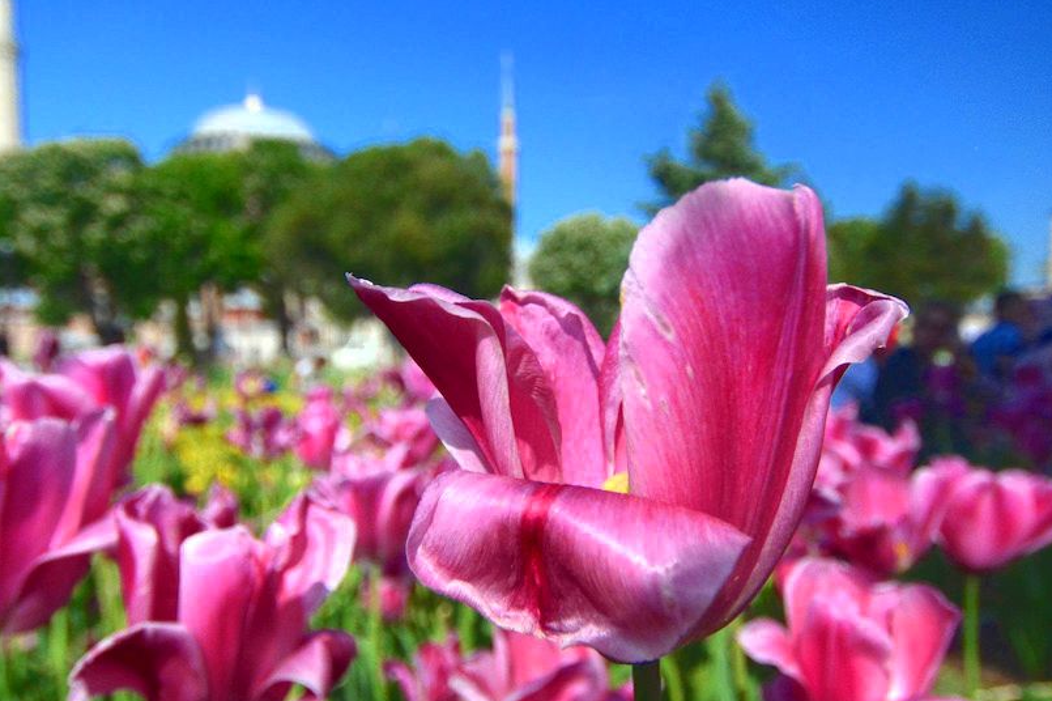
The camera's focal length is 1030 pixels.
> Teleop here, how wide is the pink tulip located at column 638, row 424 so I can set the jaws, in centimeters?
8.4 cm
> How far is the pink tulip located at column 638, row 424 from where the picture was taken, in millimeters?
174 mm
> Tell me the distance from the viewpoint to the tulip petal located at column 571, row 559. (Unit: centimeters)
16.1 cm
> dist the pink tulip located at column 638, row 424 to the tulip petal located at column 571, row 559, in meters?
0.027 m
